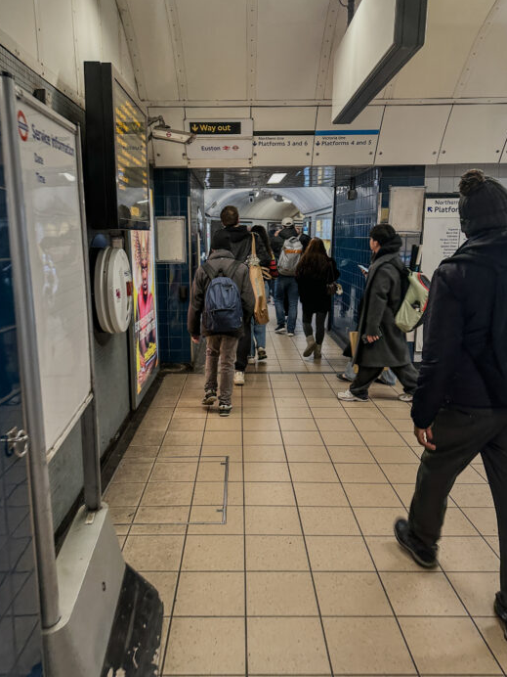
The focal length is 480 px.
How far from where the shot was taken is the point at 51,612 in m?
1.47

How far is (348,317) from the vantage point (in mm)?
6861

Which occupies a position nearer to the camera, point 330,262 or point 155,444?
point 155,444

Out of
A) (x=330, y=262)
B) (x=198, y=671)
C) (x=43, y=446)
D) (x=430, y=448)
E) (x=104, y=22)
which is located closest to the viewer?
(x=43, y=446)

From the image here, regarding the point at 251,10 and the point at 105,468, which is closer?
the point at 105,468

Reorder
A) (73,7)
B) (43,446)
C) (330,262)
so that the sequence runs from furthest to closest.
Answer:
(330,262) > (73,7) > (43,446)

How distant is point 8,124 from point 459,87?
4.78 meters

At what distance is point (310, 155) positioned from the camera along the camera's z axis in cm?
502

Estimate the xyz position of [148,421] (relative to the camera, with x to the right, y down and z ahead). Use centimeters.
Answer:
(-92, 72, 418)

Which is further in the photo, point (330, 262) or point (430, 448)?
point (330, 262)

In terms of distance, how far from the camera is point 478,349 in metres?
1.97

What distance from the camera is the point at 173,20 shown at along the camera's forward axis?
13.6 feet

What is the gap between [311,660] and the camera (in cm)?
187

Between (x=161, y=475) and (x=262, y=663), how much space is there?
5.15ft

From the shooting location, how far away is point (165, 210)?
5435 millimetres

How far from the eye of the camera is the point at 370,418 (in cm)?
436

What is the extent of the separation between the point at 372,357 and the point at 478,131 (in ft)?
8.59

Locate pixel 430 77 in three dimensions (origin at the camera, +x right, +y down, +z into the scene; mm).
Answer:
(1687, -2489, 4608)

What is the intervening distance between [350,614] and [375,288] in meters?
2.82

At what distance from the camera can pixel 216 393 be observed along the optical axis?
459cm

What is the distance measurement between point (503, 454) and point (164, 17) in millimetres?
4254

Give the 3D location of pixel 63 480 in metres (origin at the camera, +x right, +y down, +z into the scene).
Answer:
(-1.00, 0.75, 2.50)

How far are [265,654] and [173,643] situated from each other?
37cm
